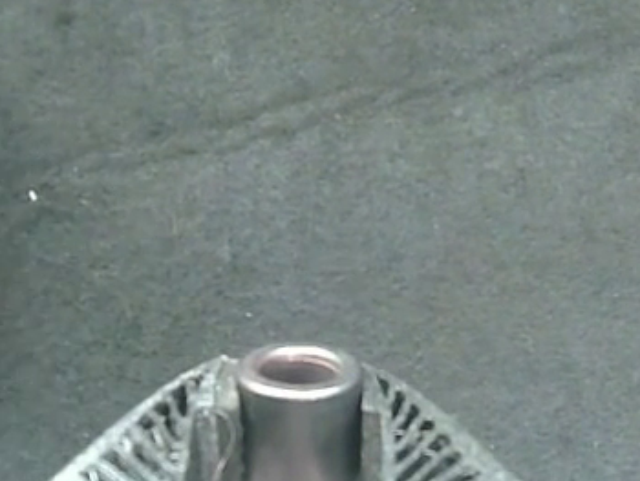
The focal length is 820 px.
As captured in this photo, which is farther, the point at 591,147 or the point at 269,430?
the point at 591,147

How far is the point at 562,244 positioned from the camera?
218mm

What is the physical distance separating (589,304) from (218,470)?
0.416 ft

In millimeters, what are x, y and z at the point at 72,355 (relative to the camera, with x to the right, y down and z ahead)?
(-70, 33, 235)

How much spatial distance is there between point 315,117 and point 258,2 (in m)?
0.04

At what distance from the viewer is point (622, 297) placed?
0.696 feet

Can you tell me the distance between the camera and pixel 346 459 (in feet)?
0.41

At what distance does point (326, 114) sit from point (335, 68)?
0.01 meters

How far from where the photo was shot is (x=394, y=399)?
12.5 cm

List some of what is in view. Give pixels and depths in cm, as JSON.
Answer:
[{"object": "dark metal sleeve", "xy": [297, 469], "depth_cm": 12.2}]

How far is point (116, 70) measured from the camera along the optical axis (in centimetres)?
25.6

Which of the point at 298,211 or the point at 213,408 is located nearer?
the point at 213,408

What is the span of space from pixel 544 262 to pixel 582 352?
0.083 ft

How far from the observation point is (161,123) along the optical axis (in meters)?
0.25

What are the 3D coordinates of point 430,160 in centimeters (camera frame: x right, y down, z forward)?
(3.1, -2.2, 23.1)

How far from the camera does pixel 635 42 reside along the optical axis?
0.751ft

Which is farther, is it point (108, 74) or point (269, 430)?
point (108, 74)

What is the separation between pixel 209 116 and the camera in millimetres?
246
